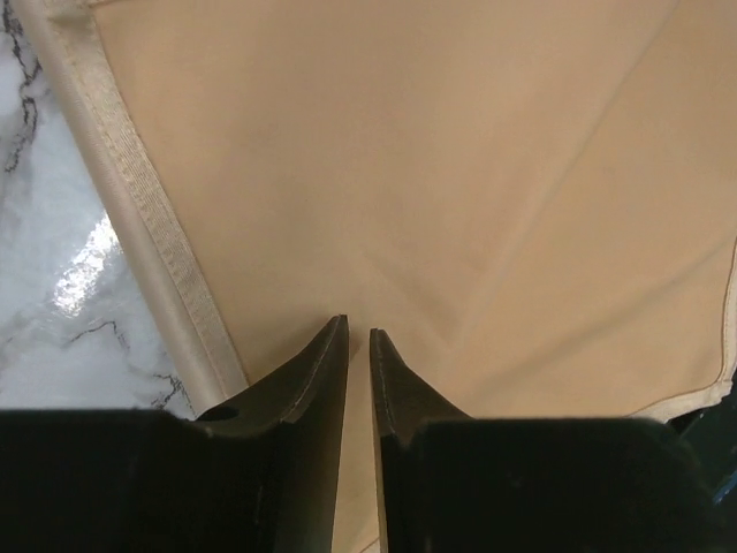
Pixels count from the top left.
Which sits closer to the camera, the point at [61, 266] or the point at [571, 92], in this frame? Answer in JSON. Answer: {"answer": "point at [61, 266]"}
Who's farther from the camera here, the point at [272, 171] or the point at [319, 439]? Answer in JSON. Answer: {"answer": "point at [272, 171]"}
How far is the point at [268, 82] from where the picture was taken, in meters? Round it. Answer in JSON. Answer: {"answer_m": 0.13}
